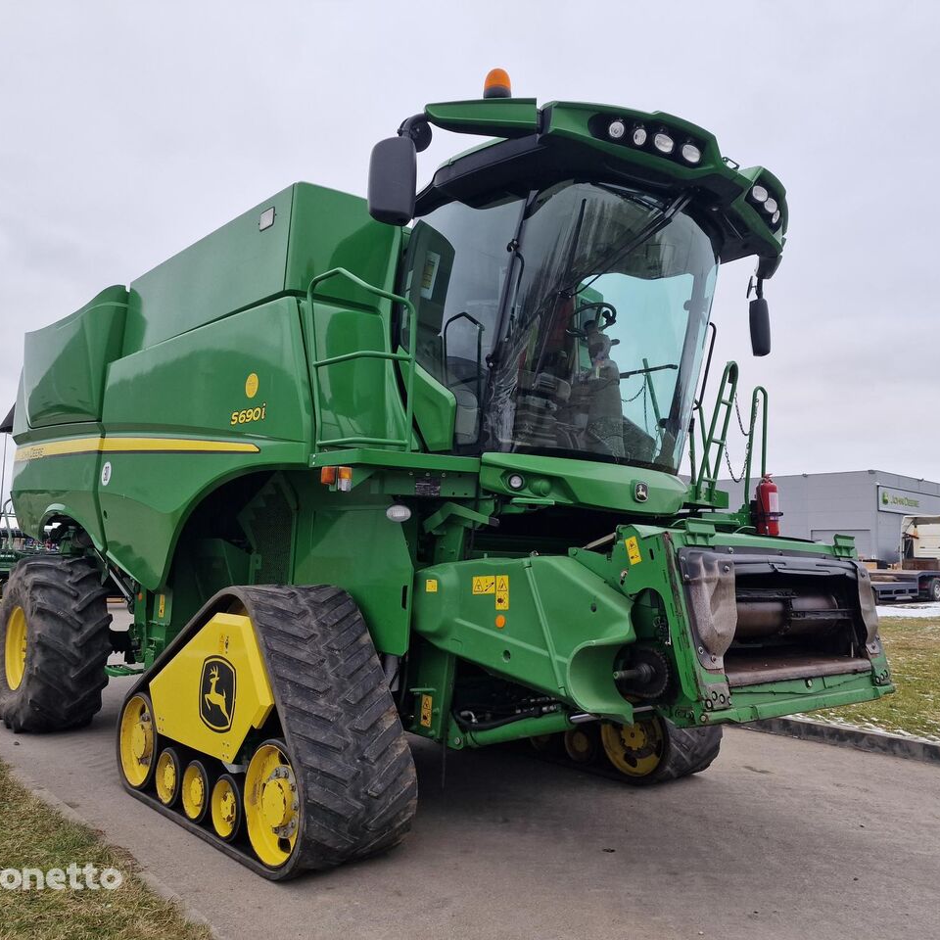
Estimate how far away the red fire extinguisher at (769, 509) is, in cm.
525.0
